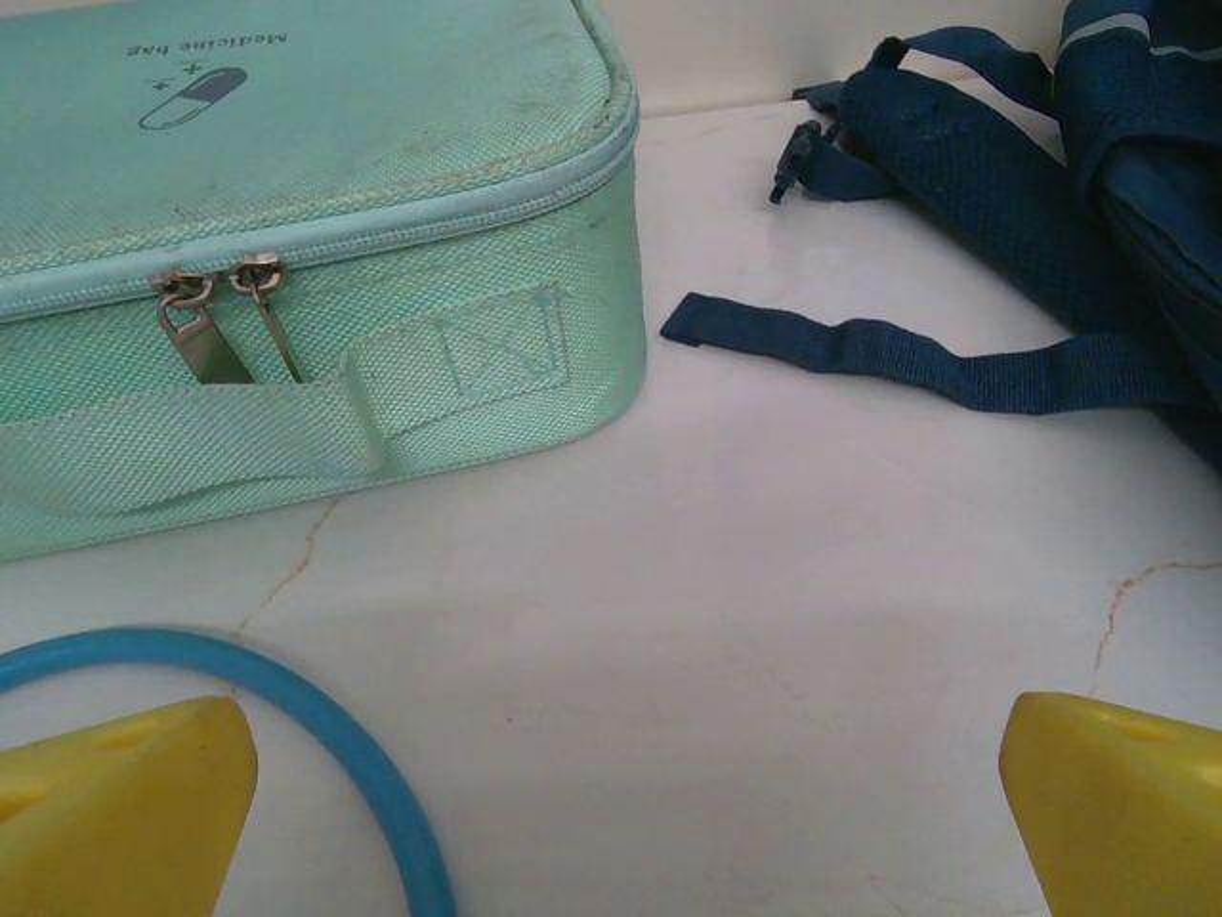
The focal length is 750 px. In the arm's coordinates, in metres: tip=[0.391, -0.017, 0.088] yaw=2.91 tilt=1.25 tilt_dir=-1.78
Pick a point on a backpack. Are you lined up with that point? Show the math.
Backpack: at (1110, 237)
Spot straight below the gripper: (661, 898)
Error right in the image ≈ 0.152 m
Error up in the image ≈ 0.174 m
Image right, in the arm's axes = (cos(yaw), sin(yaw)) = (cos(2.91), sin(2.91)) = (-0.973, 0.230)
Image up, in the arm's axes = (-sin(yaw), cos(yaw)) = (-0.230, -0.973)
Move = error right × image right + error up × image up = 0.152 × (-0.973, 0.230) + 0.174 × (-0.230, -0.973) = (-0.188, -0.134) m
New position = tip + move = (0.391, -0.017) + (-0.188, -0.134) = (0.203, -0.151) m
Length of the move = √((-0.188)² + (-0.134)²) = 0.231 m
Lined up (within 0.02 m)? 0.231 ≥ 0.02, so no
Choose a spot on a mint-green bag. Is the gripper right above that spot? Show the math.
Mint-green bag: at (319, 239)
Spot straight below the gripper: (661, 898)
Error right in the image ≈ -0.064 m
Error up in the image ≈ 0.107 m
Image right, in the arm's axes = (cos(yaw), sin(yaw)) = (cos(2.91), sin(2.91)) = (-0.973, 0.230)
Image up, in the arm's axes = (-sin(yaw), cos(yaw)) = (-0.230, -0.973)
Move = error right × image right + error up × image up = -0.064 × (-0.973, 0.230) + 0.107 × (-0.230, -0.973) = (0.038, -0.119) m
New position = tip + move = (0.391, -0.017) + (0.038, -0.119) = (0.429, -0.136) m
Length of the move = √(0.038² + (-0.119)²) = 0.125 m
Lined up (within 0.02 m)? 0.125 ≥ 0.02, so no
